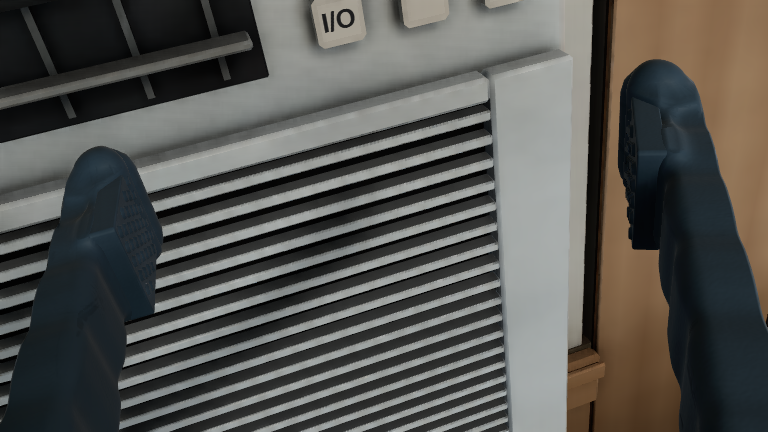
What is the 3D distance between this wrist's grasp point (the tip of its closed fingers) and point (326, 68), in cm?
14.1

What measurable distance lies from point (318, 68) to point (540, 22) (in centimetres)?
11.4

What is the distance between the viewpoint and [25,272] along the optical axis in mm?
291

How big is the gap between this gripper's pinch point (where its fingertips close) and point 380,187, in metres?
0.15

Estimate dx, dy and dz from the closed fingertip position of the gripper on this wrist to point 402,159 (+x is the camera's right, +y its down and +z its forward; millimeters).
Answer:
(11, -12, 146)

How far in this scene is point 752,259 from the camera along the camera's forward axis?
608 millimetres

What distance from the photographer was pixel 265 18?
28.5 cm

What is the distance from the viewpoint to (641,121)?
143 mm

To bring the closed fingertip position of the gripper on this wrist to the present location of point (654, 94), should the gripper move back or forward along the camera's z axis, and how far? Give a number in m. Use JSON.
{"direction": "back", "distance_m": 0.027}

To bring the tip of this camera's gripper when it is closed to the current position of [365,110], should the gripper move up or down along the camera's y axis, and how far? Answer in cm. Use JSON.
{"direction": "up", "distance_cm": 3.3}

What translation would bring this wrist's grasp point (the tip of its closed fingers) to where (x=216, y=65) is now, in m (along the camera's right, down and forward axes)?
(-0.072, -0.050, 0.111)

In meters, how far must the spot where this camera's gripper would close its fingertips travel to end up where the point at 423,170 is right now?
0.16

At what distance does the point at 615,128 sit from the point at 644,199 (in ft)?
1.21

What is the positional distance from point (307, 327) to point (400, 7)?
173mm

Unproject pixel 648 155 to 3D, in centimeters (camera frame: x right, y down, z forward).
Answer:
(5.3, -1.2, 13.2)

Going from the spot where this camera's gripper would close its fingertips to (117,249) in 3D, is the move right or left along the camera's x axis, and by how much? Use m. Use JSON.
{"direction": "left", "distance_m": 0.057}

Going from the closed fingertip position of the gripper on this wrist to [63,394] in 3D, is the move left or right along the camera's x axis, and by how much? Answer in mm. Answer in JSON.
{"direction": "left", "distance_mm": 50}

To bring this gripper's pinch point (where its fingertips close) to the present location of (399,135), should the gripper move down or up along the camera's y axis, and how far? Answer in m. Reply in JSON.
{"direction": "up", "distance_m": 0.023}

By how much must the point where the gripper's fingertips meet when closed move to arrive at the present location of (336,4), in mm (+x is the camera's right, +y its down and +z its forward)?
(-19, -75, 106)

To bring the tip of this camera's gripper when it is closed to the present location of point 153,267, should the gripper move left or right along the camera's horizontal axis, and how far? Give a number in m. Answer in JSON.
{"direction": "left", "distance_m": 0.056}
